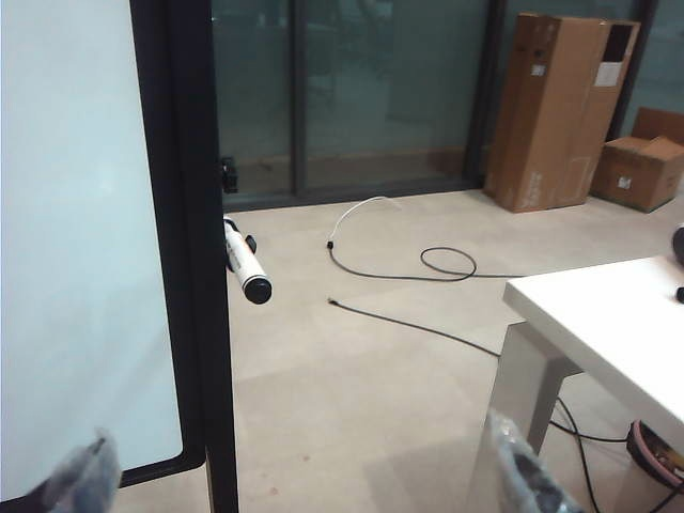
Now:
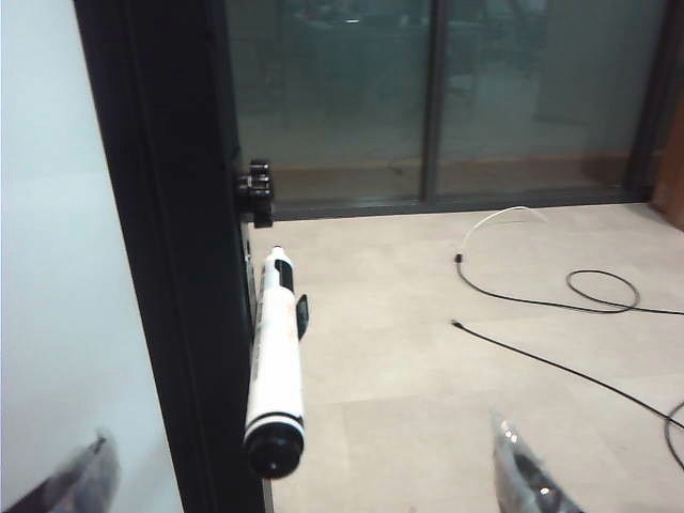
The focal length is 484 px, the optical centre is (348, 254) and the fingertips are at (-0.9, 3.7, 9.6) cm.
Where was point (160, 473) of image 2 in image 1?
[159, 360]
